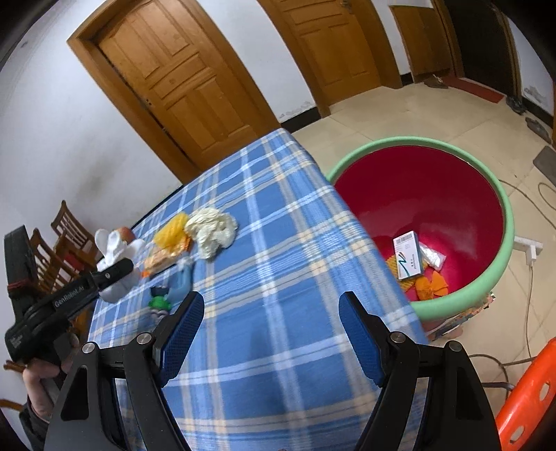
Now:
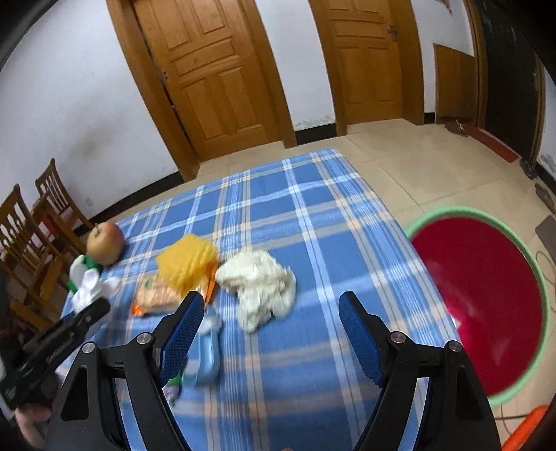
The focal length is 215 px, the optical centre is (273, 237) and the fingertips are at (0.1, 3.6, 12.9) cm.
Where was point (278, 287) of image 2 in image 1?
[217, 224]
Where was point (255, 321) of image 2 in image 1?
[208, 251]
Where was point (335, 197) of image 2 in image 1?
[271, 163]
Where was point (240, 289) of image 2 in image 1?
[197, 232]
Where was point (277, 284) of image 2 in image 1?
[216, 223]
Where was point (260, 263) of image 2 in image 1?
[206, 212]
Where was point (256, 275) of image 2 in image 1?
[201, 219]
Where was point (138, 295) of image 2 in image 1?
[145, 263]
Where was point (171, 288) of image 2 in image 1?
[164, 248]
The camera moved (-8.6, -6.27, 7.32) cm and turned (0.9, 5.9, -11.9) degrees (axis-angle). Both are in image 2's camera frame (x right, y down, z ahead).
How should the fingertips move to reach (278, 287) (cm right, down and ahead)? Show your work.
Match in image 1: (217, 224)
Lens distortion: small
Corrected for the turn = (217, 224) rotated by (-0.9, -5.9, 11.9) degrees = (197, 213)
Parallax in x = 197 - 278 = -81 px
Pixels from centre = 197 - 273 = -76 px
Depth = (focal length * move right - pixels from centre * move ahead) / parallax = (215 * (-8.6) - (-76) * 7.32) / (-81) = (-1849 - (-556.32)) / (-81) = -1292.68 / (-81) = 16.0 cm
Right of the camera = (x - centre x) * depth / focal length = (278 - 273) * 16.0 / 215 = 0.4 cm
Down from the camera = (y - centre y) * depth / focal length = (287 - 237) * 16.0 / 215 = 3.7 cm
From the fingertips = (right, down, depth) - fingertips = (0.4, 3.7, 16.0) - (0.1, 3.6, 12.9) = (0.3, 0.1, 3.1) cm
If I closed now, would that point be between the fingertips? no
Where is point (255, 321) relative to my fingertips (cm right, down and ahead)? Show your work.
Match in image 1: (208, 251)
Lens distortion: small
Corrected for the turn = (208, 251) rotated by (-0.9, -5.9, 11.9) degrees = (181, 238)
Parallax in y = 238 - 321 = -83 px
Pixels from centre = 238 - 237 = 1 px
Depth = (focal length * move down - pixels from centre * move ahead) / parallax = (215 * (-6.27) - 1 * 7.32) / (-83) = (-1348.05 - 7.32) / (-83) = -1355.37 / (-83) = 16.3 cm
Right of the camera ≈ -1.4 cm
Down from the camera ≈ 6.8 cm
From the fingertips = (right, down, depth) - fingertips = (-1.4, 6.8, 16.3) - (0.1, 3.6, 12.9) = (-1.5, 3.2, 3.4) cm
If I closed now, would that point be between the fingertips? no
